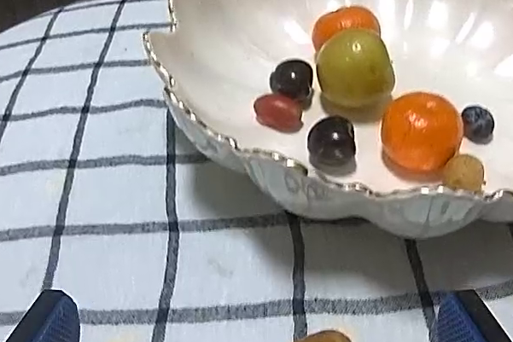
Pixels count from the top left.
Question: Estimate the distance from the camera to the white scalloped bowl near (469,31).
Answer: Somewhere near 14.1 in.

Question: What's the minimum gripper opening that fits around the green fruit near (356,73)?
Answer: Around 1.7 in across.

Question: The green fruit near (356,73) — depth?
Answer: That's 11.4 in.

Question: Work out how far the white scalloped bowl near (469,31) is from the green fruit near (356,73).
Answer: They're about 5.1 in apart.

